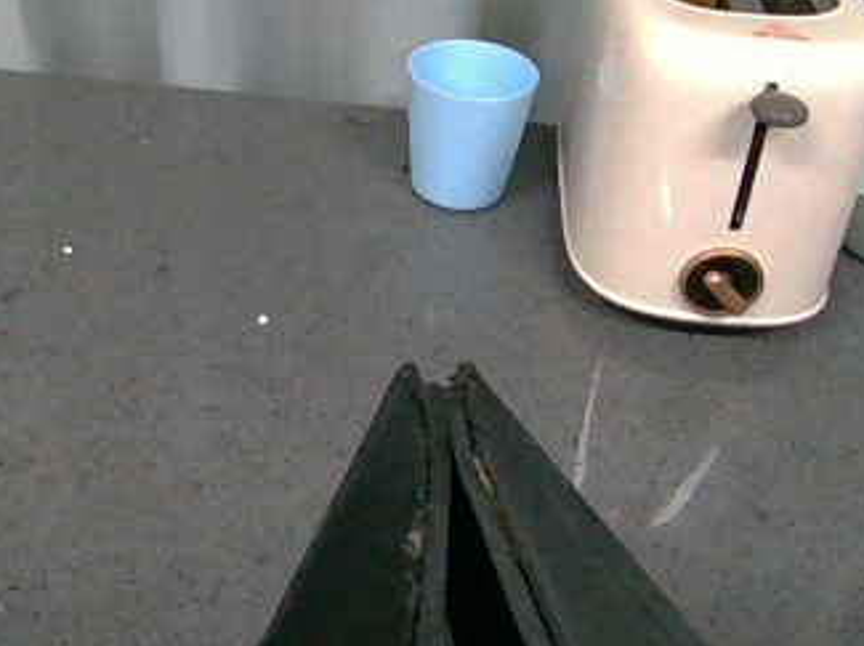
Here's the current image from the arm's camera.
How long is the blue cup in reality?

around 10.5 cm

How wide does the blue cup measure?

around 6.6 cm

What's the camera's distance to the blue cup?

around 58.7 cm

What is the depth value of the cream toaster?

around 48.0 cm

